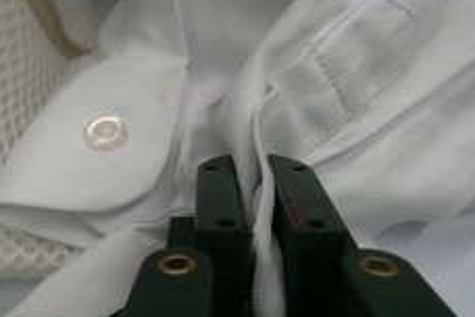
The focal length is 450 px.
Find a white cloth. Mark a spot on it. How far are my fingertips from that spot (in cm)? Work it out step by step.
Where the fingertips would meet: at (245, 203), depth ≈ 11.4 cm
White cloth: at (373, 76), depth ≈ 10.4 cm
Ahead = object depth − fingertip depth = 10.4 − 11.4 = -1.0 cm
Right of the fingertips ≈ 2.9 cm
Down from the fingertips ≈ -3.0 cm
Total distance = √(ahead² + right² + down²) = √((-1.0)² + 2.9² + (-3.0)²) = 4.3 cm
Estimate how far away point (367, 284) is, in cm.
6.5
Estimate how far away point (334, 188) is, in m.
0.10
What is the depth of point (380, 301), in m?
0.06
